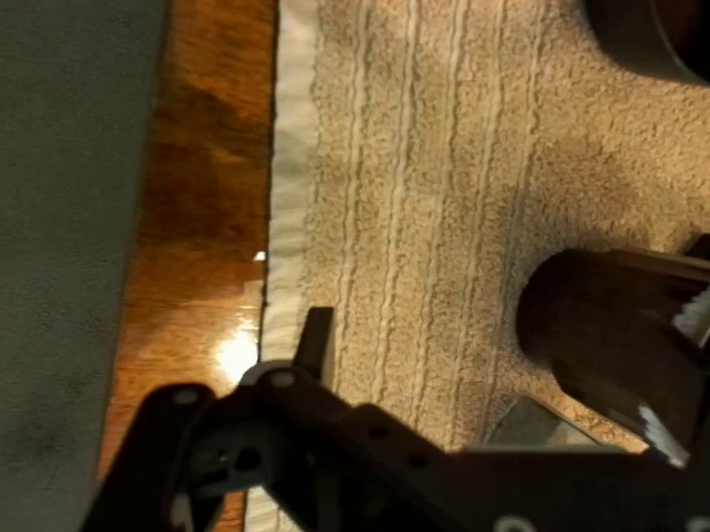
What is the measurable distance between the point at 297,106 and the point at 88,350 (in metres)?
0.86

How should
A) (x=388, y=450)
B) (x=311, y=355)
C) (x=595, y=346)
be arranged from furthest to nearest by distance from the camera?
(x=595, y=346) > (x=311, y=355) > (x=388, y=450)

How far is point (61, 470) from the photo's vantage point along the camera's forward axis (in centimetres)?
93.2

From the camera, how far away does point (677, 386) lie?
0.13 meters

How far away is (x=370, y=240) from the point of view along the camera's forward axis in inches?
8.14

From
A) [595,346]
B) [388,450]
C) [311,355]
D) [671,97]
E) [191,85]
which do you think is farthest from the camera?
[671,97]

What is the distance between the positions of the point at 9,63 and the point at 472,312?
2.737ft

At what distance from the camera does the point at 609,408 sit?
19.9 centimetres

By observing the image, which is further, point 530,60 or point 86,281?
point 86,281

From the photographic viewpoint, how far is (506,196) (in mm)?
227

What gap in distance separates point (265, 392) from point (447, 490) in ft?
0.16

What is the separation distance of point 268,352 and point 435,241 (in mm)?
79

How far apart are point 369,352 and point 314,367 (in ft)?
0.30

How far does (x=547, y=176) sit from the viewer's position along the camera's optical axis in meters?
0.23

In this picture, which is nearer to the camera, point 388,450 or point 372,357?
point 388,450

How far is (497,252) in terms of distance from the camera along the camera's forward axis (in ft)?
0.76

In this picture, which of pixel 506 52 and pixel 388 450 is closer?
pixel 388 450

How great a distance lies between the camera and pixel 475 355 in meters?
0.24

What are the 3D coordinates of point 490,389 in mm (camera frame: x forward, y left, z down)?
(246, -62, 56)

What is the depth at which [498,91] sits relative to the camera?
0.21m

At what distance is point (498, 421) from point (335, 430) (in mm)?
181

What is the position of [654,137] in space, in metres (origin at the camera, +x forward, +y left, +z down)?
(0.253, -0.143, -0.061)

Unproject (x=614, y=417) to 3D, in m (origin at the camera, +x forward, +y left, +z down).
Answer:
(0.199, -0.097, 0.057)
